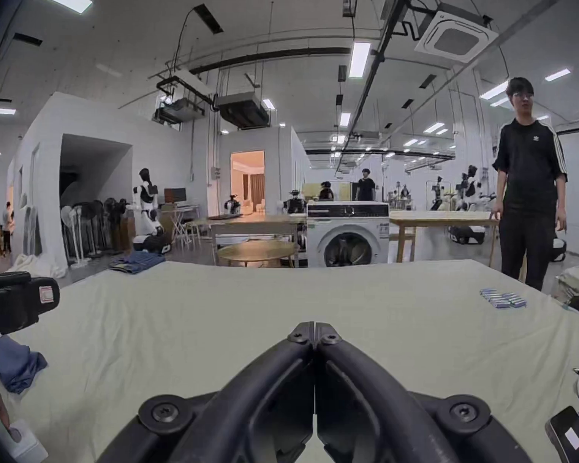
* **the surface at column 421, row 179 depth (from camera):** 6.50 m
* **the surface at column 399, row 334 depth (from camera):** 0.44 m
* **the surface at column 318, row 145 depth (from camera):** 8.14 m
